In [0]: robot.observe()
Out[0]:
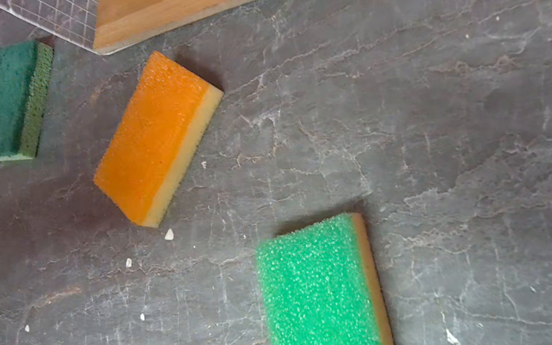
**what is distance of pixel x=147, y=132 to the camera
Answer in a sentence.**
It's roughly 31.6 cm from the lens.

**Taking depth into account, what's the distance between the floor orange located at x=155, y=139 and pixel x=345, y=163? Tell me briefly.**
Straight line: 15.4 cm.

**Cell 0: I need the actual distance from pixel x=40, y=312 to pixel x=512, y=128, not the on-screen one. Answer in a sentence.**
The distance is about 42.3 cm.

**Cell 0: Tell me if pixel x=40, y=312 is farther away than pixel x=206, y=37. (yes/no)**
Yes.

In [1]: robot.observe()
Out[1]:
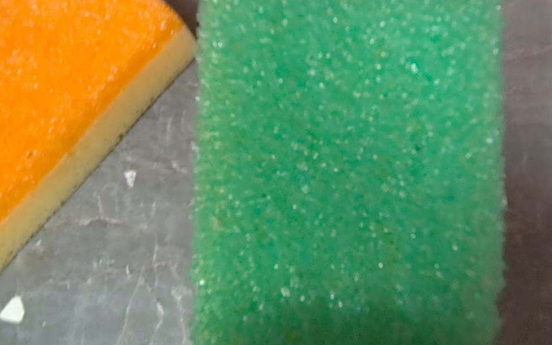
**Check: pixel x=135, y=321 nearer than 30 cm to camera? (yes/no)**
Yes.

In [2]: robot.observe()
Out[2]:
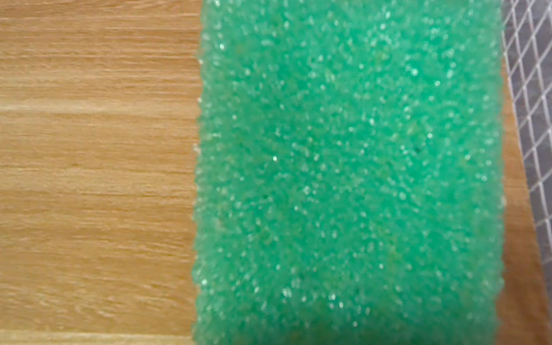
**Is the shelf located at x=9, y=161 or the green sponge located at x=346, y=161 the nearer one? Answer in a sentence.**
I'd say the green sponge.

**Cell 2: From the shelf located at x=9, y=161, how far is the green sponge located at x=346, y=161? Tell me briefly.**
Approximately 14.3 cm.

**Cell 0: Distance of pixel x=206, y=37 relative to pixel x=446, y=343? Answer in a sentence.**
It's about 27.6 cm.

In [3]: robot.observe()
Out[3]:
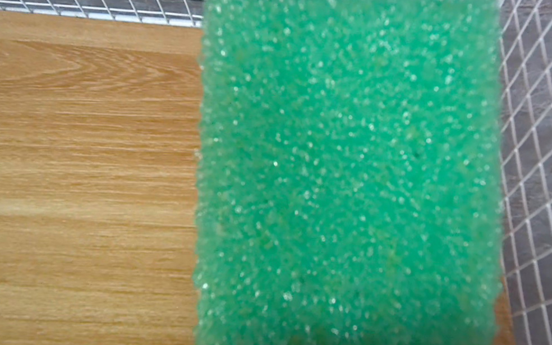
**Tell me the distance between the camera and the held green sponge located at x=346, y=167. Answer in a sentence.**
It's 7.6 cm away.

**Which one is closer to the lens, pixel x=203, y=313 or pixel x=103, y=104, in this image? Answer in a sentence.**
Pixel x=203, y=313 is nearer the lens.

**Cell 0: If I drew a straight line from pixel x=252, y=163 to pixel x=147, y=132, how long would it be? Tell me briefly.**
Around 9.2 cm, point to point.

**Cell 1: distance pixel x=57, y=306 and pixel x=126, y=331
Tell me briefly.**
roughly 2.7 cm

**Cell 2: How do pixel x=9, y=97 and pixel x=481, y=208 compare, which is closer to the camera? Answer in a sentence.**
Pixel x=481, y=208 is nearer the lens.

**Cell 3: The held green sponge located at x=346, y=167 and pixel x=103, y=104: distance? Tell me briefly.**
Straight line: 12.8 cm.

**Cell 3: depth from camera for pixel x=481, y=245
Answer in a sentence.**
It's about 7.2 cm away.

